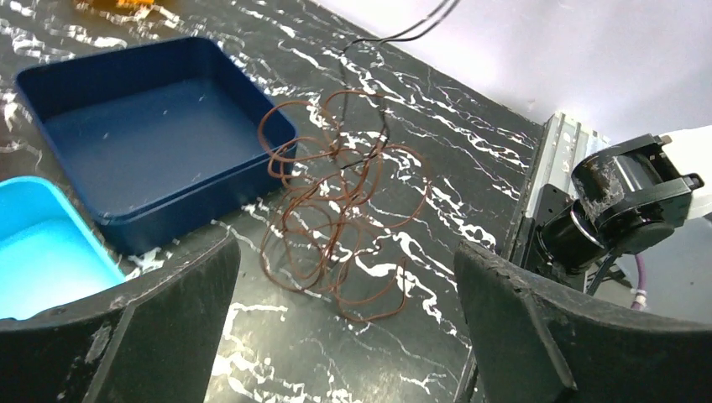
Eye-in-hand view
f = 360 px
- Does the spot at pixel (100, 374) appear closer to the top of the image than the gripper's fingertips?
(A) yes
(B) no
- B
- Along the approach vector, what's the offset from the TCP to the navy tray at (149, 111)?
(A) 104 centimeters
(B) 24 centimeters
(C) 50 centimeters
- B
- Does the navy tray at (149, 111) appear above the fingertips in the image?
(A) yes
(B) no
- A
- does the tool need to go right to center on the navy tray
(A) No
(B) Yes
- A
